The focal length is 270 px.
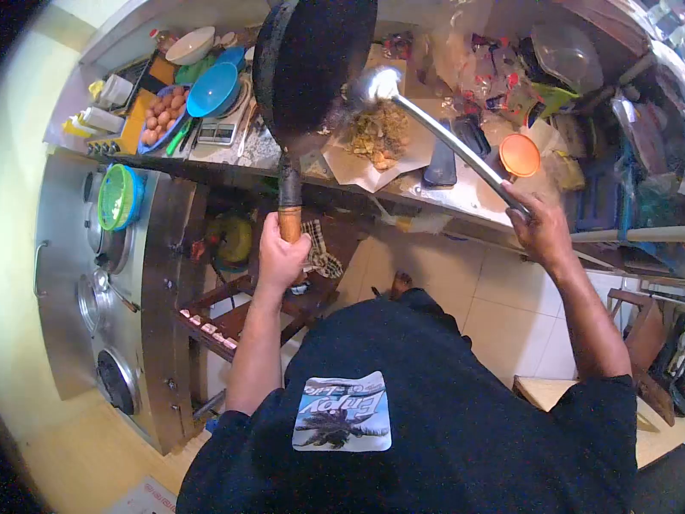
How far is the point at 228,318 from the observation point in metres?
0.736

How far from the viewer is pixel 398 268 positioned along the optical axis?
1347mm

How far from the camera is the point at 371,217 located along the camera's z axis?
1360 mm

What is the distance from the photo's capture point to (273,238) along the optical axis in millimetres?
398

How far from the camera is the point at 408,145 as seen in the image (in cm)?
52.7

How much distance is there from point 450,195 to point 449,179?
0.036 metres

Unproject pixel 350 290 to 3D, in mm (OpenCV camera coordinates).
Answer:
(41, 173, 1363)

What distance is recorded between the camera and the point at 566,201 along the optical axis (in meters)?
0.454

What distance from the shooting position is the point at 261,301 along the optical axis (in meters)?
0.384

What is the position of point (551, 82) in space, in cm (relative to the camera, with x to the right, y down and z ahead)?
(42.5, -37.3, 33.1)

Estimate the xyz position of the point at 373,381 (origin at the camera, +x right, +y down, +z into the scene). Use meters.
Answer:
(0.030, 0.130, 0.254)

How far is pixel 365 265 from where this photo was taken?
4.506 feet

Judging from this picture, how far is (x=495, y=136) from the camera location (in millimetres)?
502
